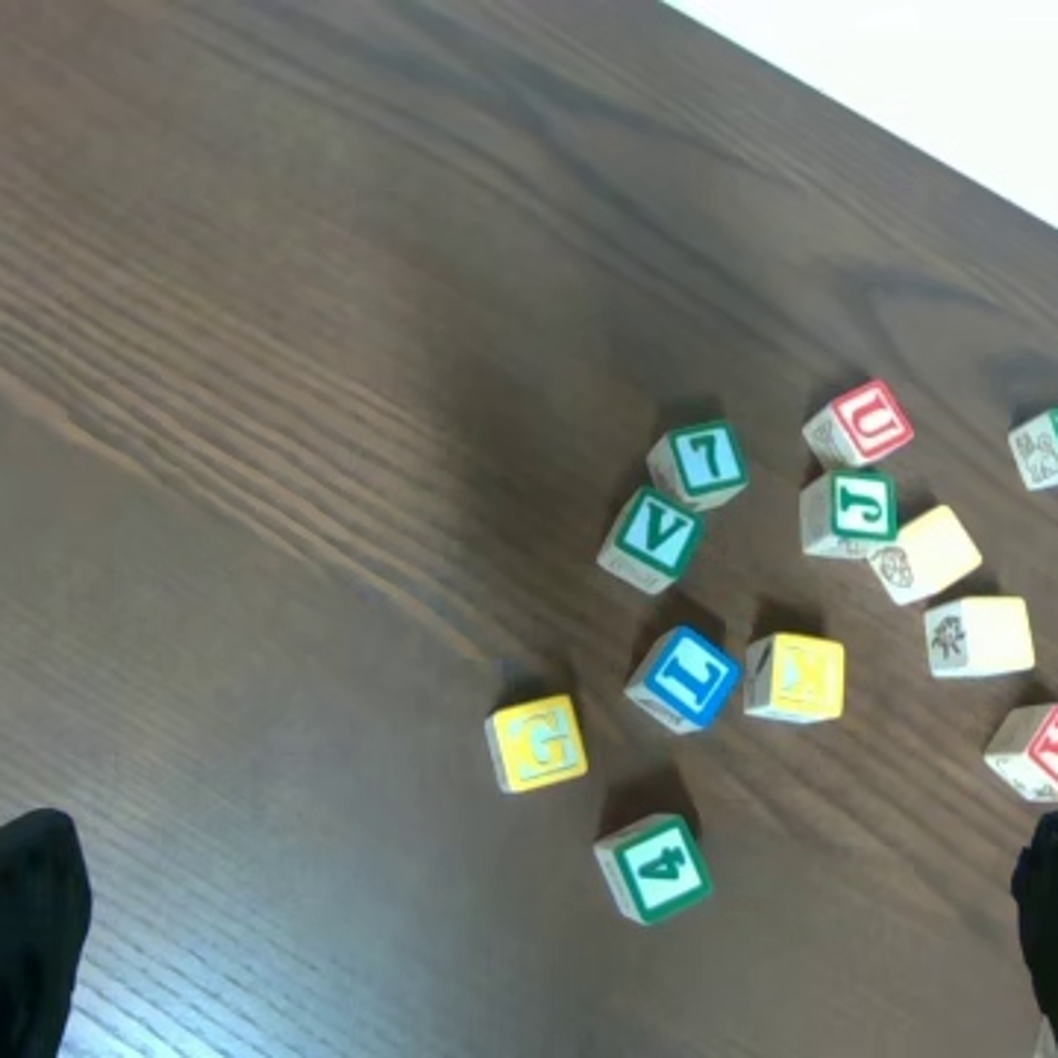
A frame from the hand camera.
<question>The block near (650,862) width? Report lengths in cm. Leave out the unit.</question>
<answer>3.5</answer>
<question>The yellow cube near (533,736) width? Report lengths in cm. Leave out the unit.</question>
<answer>3.3</answer>
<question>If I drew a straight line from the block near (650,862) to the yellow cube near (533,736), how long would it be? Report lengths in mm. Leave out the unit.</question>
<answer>63</answer>
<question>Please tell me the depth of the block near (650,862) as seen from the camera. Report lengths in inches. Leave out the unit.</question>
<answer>13.8</answer>
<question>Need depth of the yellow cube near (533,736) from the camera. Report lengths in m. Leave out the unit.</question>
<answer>0.354</answer>
